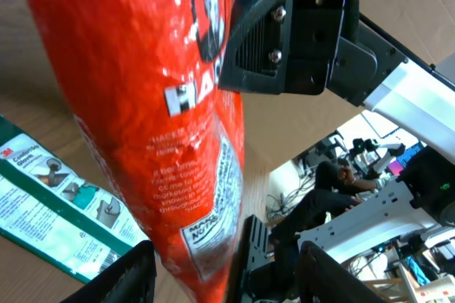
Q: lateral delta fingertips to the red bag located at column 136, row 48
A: Left 1.6 cm
